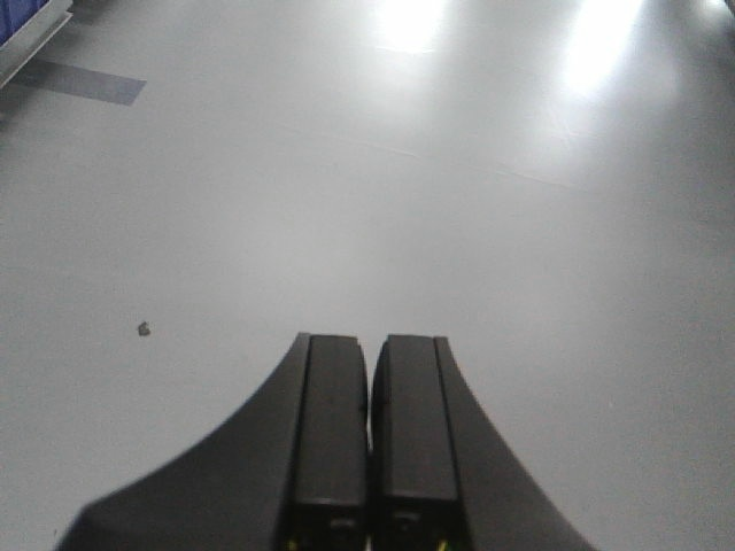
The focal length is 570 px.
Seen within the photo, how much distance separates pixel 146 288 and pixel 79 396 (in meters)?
0.25

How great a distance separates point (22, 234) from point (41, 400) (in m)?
0.42

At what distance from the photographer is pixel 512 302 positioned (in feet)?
4.35

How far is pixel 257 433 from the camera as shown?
3.24 inches

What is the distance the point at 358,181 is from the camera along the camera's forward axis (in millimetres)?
1509

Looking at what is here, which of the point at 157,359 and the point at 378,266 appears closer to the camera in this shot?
the point at 157,359

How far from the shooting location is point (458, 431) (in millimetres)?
87

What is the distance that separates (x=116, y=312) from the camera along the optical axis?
1.14m

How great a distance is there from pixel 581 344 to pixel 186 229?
0.94m

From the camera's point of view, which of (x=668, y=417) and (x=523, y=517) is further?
(x=668, y=417)

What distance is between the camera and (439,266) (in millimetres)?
1359

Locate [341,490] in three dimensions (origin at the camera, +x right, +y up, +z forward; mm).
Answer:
(-2, -32, 75)

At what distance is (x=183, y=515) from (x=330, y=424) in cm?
3.1

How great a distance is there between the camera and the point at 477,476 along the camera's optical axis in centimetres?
7.6

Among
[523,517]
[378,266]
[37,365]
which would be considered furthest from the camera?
[378,266]

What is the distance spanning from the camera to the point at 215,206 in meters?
1.38

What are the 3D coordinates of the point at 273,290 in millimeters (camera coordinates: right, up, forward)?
(-177, -89, 1224)

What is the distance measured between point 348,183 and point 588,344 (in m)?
0.71

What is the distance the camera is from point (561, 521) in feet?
0.22

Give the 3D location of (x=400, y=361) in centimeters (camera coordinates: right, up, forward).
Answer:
(0.8, -2.0, 10.3)

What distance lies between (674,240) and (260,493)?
177.1 centimetres

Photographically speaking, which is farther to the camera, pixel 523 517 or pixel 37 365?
pixel 37 365

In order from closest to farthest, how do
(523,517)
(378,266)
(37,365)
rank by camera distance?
1. (523,517)
2. (37,365)
3. (378,266)
